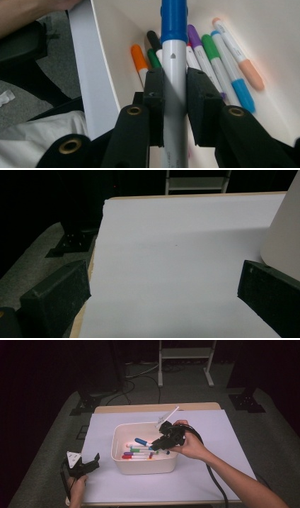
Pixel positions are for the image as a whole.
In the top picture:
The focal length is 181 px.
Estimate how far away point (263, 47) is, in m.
0.245
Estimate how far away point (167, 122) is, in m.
0.092
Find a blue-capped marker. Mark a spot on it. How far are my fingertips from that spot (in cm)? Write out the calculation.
Where the fingertips would meet: pixel (170, 79), depth ≈ 11.2 cm
Blue-capped marker: pixel (173, 32), depth ≈ 10.6 cm
Ahead = object depth - fingertip depth = 10.6 - 11.2 = -0.6 cm
Right of the fingertips ≈ 0.1 cm
Down from the fingertips ≈ -2.8 cm
Straight-line distance = √(ahead² + right² + down²) = √((-0.6)² + 0.1² + (-2.8)²) = 2.9 cm
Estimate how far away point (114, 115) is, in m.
0.280
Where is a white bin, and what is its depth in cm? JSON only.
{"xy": [296, 32], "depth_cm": 18.9}
